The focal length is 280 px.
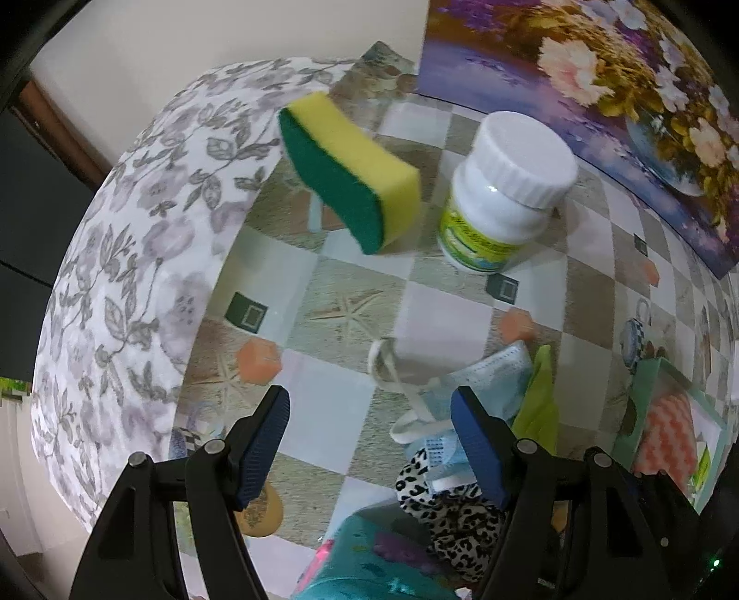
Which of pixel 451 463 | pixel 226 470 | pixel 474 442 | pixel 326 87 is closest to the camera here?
pixel 226 470

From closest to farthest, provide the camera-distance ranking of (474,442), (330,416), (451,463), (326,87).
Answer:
(474,442), (451,463), (330,416), (326,87)

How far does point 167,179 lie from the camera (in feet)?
0.734

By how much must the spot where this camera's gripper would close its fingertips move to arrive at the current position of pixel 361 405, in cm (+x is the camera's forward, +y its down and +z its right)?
(4.1, 2.1, -0.4)

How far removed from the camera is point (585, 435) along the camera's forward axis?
0.523 feet

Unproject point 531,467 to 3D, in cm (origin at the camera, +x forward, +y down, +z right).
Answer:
(6.3, 4.3, 4.7)

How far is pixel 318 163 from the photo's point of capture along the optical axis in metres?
0.140

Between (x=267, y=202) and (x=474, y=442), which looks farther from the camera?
(x=267, y=202)

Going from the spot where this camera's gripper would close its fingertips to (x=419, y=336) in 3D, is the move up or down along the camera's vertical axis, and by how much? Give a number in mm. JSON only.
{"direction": "up", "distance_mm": 22}

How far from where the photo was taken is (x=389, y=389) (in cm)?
17.4

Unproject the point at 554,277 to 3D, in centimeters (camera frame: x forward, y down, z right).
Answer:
(18.8, -3.2, 14.8)

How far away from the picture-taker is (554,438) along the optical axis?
134 mm

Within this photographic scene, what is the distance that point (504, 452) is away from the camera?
7.2cm

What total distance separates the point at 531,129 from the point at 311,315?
16.9 centimetres

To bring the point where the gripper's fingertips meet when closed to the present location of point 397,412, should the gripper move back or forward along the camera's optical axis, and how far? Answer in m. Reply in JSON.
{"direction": "forward", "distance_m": 0.040}

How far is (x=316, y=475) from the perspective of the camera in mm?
161

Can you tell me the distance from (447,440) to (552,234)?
7.38 inches

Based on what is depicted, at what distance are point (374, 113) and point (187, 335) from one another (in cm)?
26.2

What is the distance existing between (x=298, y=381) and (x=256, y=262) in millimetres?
84

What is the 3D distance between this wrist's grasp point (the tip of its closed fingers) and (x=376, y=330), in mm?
58

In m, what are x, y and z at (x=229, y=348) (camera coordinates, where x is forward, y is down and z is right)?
(0.171, 0.021, -0.091)

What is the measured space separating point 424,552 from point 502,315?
16.7 centimetres

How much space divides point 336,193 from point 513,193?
0.098 m

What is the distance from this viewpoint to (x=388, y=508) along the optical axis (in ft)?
0.510

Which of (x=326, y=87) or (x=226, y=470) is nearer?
(x=226, y=470)

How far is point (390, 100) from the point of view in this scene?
23.5 cm

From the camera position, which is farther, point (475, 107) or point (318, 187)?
point (475, 107)
